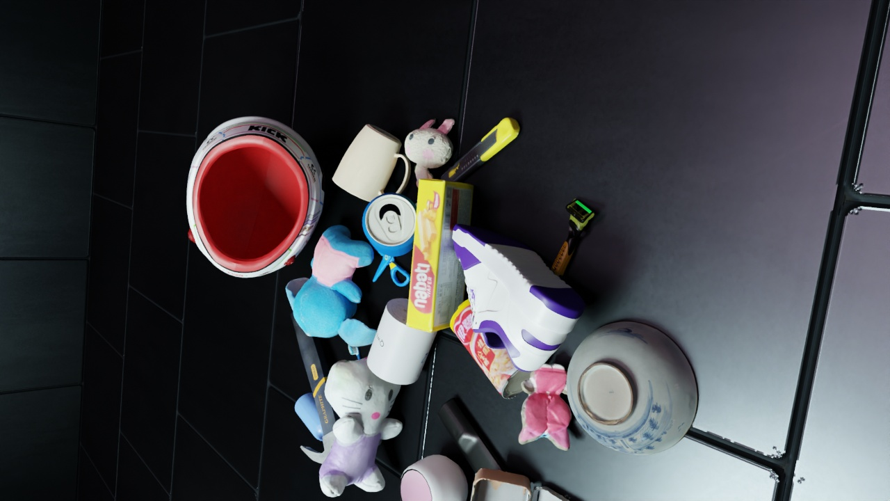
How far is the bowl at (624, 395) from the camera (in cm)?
68.4
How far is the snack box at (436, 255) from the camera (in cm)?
87.0
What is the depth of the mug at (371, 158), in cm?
100.6
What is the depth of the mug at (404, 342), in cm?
95.9
